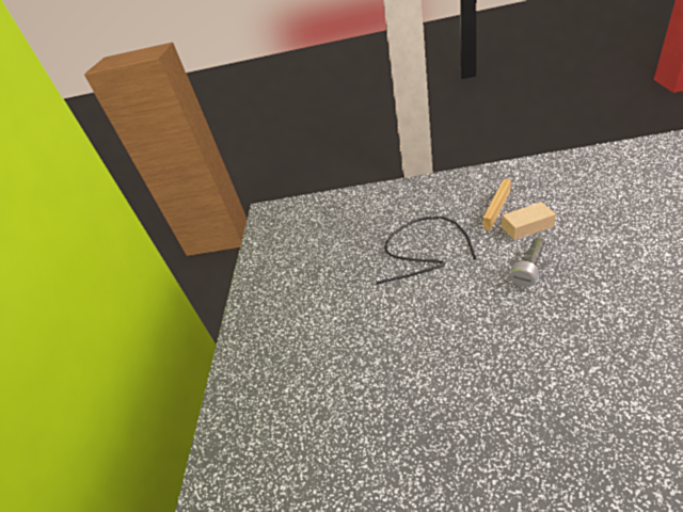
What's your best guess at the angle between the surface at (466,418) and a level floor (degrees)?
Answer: 0°
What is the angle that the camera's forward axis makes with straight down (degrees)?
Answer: 49°
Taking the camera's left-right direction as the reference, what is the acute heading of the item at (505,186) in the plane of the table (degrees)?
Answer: 59°
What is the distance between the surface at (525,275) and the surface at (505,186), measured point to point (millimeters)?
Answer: 191 millimetres
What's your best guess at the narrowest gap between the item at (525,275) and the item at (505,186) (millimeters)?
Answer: 65 millimetres
